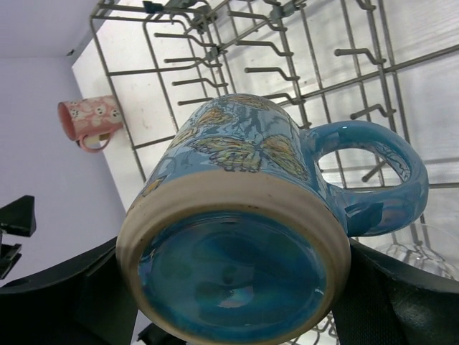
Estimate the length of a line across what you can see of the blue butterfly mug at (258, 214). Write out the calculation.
True size: about 12.7 cm
Opposite edges: (155, 323), (347, 121)
Size in pixels = sqrt((347 - 155)^2 + (323 - 121)^2) = 279 px
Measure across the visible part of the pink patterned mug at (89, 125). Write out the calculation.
True size: about 12.6 cm
Opposite edges: (64, 129), (121, 121)
Size in pixels = sqrt((121 - 64)^2 + (129 - 121)^2) = 58 px
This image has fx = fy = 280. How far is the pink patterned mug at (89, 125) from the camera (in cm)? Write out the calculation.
Depth = focal length * true size / size in pixels = 280 * 12.6 / 58 = 60.8 cm
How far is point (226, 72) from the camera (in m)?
0.411
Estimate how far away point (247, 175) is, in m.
0.081
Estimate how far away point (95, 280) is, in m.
0.074
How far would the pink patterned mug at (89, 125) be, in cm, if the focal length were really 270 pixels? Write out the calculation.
Depth = focal length * true size / size in pixels = 270 * 12.6 / 58 = 58.7 cm
